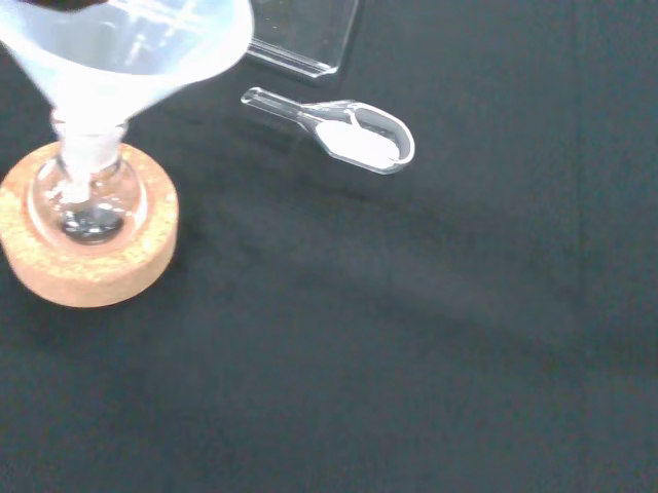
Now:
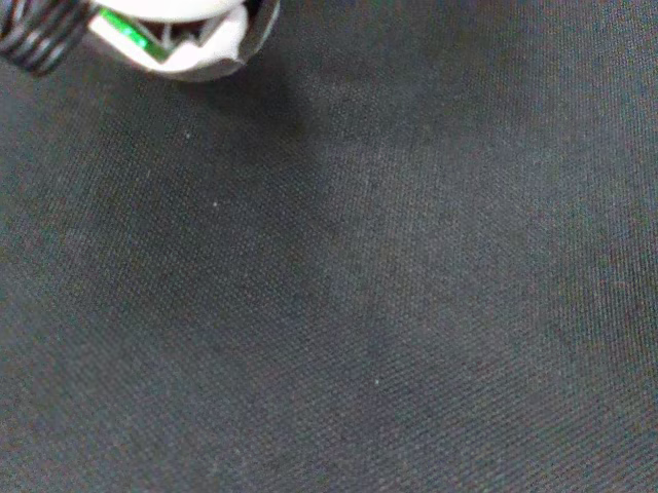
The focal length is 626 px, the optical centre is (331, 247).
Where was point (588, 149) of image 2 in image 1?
[458, 229]
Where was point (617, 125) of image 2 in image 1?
[468, 222]
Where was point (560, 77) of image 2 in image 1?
[452, 203]
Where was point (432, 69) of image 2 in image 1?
[411, 196]
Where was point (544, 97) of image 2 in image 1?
[446, 210]
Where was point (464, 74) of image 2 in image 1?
[421, 199]
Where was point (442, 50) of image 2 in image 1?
[415, 189]
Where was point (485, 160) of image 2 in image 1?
[426, 229]
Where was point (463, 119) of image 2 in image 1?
[420, 215]
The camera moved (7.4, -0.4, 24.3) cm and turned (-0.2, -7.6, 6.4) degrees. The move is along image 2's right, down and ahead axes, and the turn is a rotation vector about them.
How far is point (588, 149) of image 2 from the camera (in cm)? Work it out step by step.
In image 1: (458, 229)
Lens distortion: small
Corrected for the turn = (458, 229) rotated by (0.2, 7.6, -6.4) degrees = (544, 207)
Parallax in y = 207 - 149 = 58 px
Pixels from centre = 207 - 247 = -40 px
Depth = (focal length × move down - pixels from centre × move ahead) / parallax = (626 × (-0.4) - (-40) × 24.3) / 58 = (-250.4 - (-972)) / 58 = 721.6 / 58 = 12.4 cm
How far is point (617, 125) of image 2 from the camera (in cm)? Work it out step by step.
In image 1: (468, 222)
Lens distortion: small
Corrected for the turn = (468, 222) rotated by (0.2, 7.6, -6.4) degrees = (554, 198)
Parallax in y = 198 - 125 = 73 px
Pixels from centre = 198 - 247 = -49 px
Depth = (focal length × move down - pixels from centre × move ahead) / parallax = (626 × (-0.4) - (-49) × 24.3) / 73 = (-250.4 - (-1190.7)) / 73 = 940.3 / 73 = 12.9 cm
